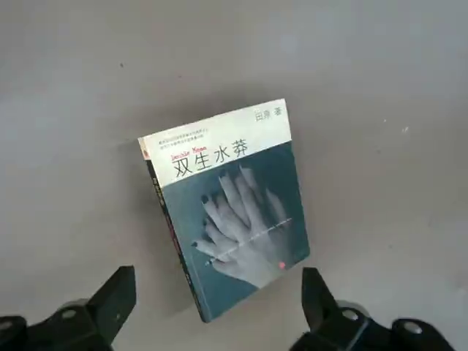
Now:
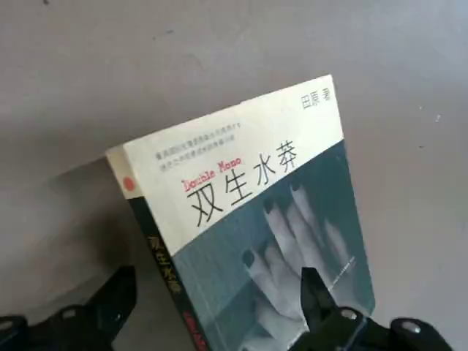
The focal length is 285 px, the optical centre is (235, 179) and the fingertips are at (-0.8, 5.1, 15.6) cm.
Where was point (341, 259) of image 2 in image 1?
[277, 216]
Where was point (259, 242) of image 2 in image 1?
[213, 192]
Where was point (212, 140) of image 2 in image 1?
[190, 136]
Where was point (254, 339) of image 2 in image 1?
[202, 240]
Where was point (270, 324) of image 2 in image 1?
[214, 236]
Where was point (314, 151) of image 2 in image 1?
[262, 146]
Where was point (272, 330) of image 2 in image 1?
[214, 239]
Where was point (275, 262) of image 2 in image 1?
[222, 205]
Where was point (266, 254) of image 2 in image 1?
[217, 199]
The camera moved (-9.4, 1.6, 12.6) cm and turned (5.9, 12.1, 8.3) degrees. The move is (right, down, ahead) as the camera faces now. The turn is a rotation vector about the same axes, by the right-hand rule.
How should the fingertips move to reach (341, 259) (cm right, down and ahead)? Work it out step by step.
Same point in image 1: (277, 216)
Lens distortion: small
Without the rotation = (277, 216) rotated by (-5.9, -12.1, -8.3) degrees = (224, 244)
Parallax in x = 224 − 341 = -117 px
Pixels from centre = 224 − 235 = -11 px
Depth = (focal length × move right − pixels from centre × move ahead) / parallax = (285 × (-9.4) − (-11) × 12.6) / (-117) = (-2679 − (-138.6)) / (-117) = -2540.4 / (-117) = 21.7 cm
Right of the camera = (x − centre x) × depth / focal length = (341 − 235) × 21.7 / 285 = 8.1 cm
Down from the camera = (y − centre y) × depth / focal length = (259 − 179) × 21.7 / 285 = 6.1 cm
Offset = (right, down, depth) − fingertips = (8.1, 6.1, 21.7) − (-0.8, 5.1, 15.6) = (8.9, 1.0, 6.1) cm
Would the fingertips close on that exact spot? no
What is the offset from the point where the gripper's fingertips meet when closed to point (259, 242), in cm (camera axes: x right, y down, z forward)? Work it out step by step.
Same point in image 1: (213, 192)
Lens distortion: small
Without the rotation = (213, 192) rotated by (-5.9, -12.1, -8.3) degrees = (155, 230)
Parallax in x = 155 − 259 = -104 px
Pixels from centre = 155 − 235 = -80 px
Depth = (focal length × move right − pixels from centre × move ahead) / parallax = (285 × (-9.4) − (-80) × 12.6) / (-104) = (-2679 − (-1008)) / (-104) = -1671 / (-104) = 16.1 cm
Right of the camera = (x − centre x) × depth / focal length = (259 − 235) × 16.1 / 285 = 1.4 cm
Down from the camera = (y − centre y) × depth / focal length = (242 − 179) × 16.1 / 285 = 3.6 cm
Offset = (right, down, depth) − fingertips = (1.4, 3.6, 16.1) − (-0.8, 5.1, 15.6) = (2.2, -1.5, 0.5) cm
Would the fingertips close on that exact spot? maybe
